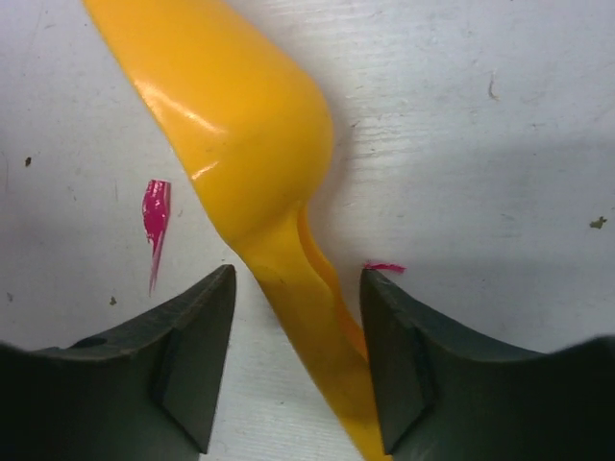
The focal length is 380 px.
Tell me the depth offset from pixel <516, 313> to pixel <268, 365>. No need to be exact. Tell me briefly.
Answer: About 3 centimetres further away.
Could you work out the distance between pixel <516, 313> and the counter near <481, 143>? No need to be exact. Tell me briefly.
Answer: ~6 centimetres
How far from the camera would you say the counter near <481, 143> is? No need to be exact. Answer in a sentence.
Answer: The camera is 14 centimetres from the counter near <481, 143>.
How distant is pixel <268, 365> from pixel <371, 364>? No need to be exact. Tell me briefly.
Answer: Looks like 6 centimetres.
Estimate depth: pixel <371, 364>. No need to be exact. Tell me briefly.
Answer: Maybe 13 centimetres.
